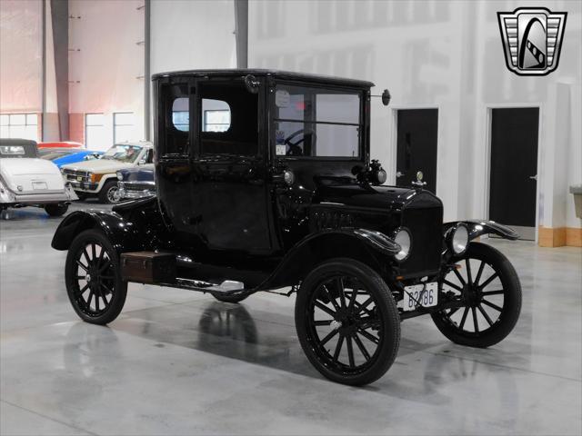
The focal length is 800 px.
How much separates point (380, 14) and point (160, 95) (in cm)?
867

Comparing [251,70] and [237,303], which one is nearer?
[251,70]

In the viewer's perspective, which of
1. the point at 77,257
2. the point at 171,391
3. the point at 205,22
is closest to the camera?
the point at 171,391

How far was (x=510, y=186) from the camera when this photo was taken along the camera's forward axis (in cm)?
1266

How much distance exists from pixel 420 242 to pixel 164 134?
2039 millimetres

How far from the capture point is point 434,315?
574cm

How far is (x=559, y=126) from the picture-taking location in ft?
38.5

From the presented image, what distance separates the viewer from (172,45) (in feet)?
80.0

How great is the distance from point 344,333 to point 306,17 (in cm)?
1094

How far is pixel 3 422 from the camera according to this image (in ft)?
13.0

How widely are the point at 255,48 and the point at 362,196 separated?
10981 millimetres

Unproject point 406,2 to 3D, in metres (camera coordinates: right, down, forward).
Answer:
(1.93, -3.60, 13.39)

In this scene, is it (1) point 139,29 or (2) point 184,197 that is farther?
(1) point 139,29

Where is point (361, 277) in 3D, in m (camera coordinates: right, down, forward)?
(0.41, 0.34, 4.62)

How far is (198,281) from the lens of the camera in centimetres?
563

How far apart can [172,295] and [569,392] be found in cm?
401

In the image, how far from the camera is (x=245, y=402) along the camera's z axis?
4.31 meters

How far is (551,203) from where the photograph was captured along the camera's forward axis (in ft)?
38.6

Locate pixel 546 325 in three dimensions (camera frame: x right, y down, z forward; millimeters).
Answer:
(2000, 845, 6305)

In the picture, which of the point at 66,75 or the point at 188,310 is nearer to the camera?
the point at 188,310

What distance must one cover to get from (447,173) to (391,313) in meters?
8.73

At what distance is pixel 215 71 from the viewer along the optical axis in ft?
17.9

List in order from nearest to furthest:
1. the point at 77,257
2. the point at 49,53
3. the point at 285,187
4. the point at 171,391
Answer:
the point at 171,391, the point at 285,187, the point at 77,257, the point at 49,53
